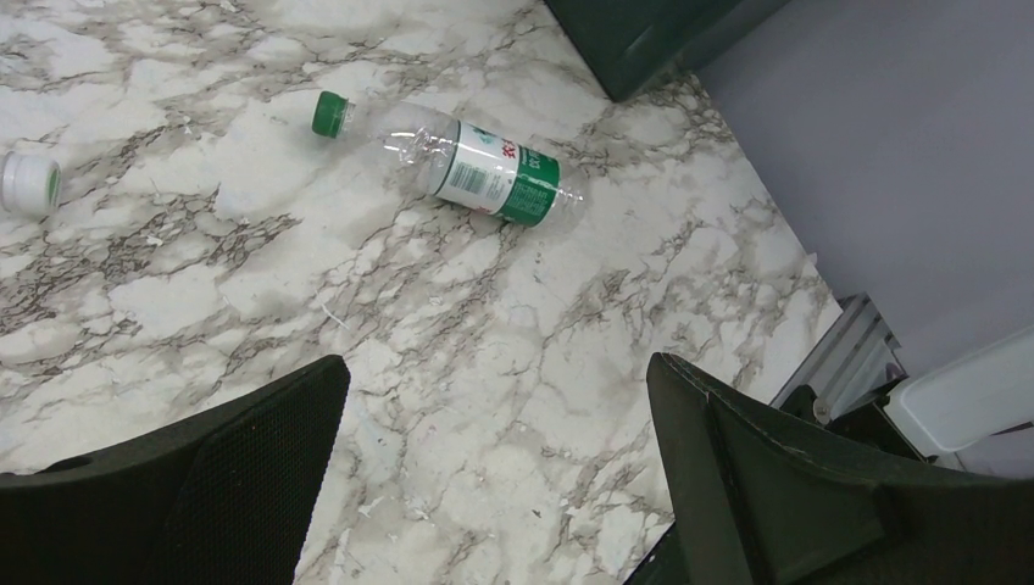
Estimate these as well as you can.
Q: How wide does the bottle at pixel x=479, y=171 measure?
A: ~2.4 inches
Q: I'd like the distance from the camera to the green cap.
A: ~14.9 inches
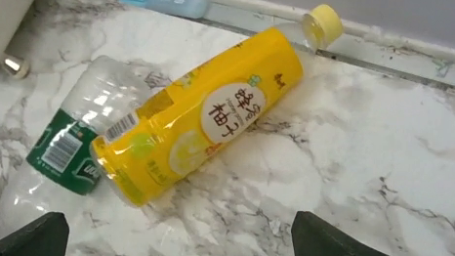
Q: How wide does the label at pixel x=60, y=158 measure?
A: ~2.3 inches
Q: I'd like the distance from the camera to the bottle at pixel x=171, y=134.
A: ~12.1 inches
